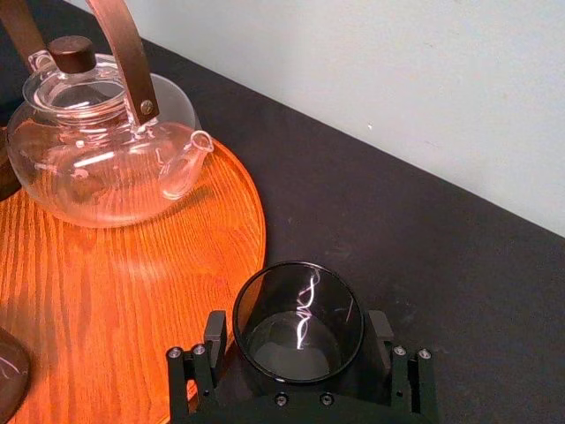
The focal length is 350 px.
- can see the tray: Yes.
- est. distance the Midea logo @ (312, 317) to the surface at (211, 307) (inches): Midea logo not found.
